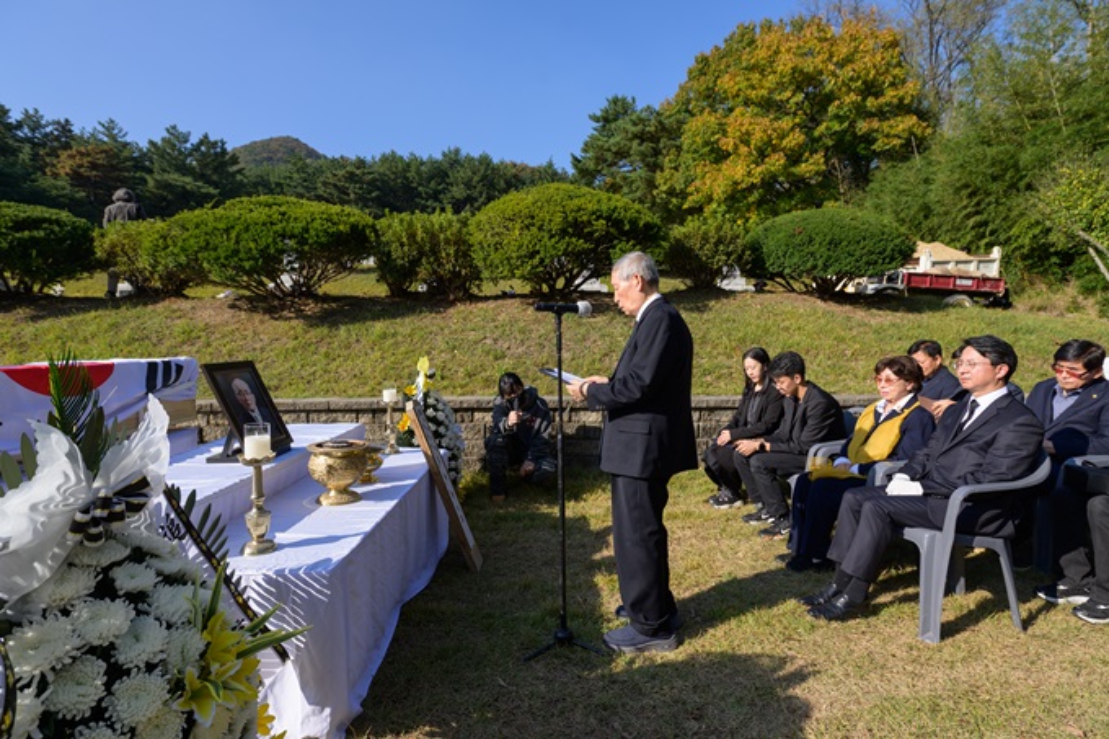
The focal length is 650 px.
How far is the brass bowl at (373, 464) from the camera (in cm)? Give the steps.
Endpoints: (377, 445), (368, 484)
Physical span ≈ 23.7 cm
Apparent span = sqrt((377 - 368)^2 + (484 - 445)^2) = 40 px
Distance from the camera = focal length * physical span / apparent span = 650 * 23.7 / 40 = 385.1 cm
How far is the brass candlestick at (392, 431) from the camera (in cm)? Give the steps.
Endpoints: (390, 402), (391, 454)
Physical span ≈ 39.5 cm
Apparent span = sqrt((391 - 390)^2 + (454 - 402)^2) = 52 px
Distance from the camera = focal length * physical span / apparent span = 650 * 39.5 / 52 = 493.8 cm
